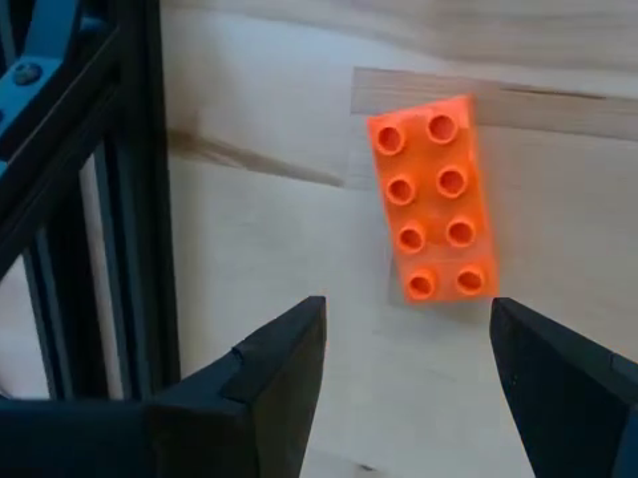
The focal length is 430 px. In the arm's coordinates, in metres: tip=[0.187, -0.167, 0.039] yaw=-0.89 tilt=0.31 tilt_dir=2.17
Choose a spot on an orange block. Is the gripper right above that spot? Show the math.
Orange block: pixel (432, 199)
Going straight down, the gripper lands at: (439, 267)
Gap right in the image ≈ -0.003 m
Gap up in the image ≈ 0.023 m
Image right, in the arm's axes = (cos(yaw), sin(yaw)) = (cos(-0.89), sin(-0.89)) = (0.629, -0.777)
Image up, in the arm's axes = (-sin(yaw), cos(yaw)) = (0.777, 0.629)
Move = gap right × image right + gap up × image up = -0.003 × (0.629, -0.777) + 0.023 × (0.777, 0.629) = (0.016, 0.017) m
Target = tip + move = (0.187, -0.167) + (0.016, 0.017) = (0.203, -0.150) m
Length of the move = √(0.016² + 0.017²) = 0.023 m
Lined up (within 0.02 m)? 0.023 ≥ 0.02, so no
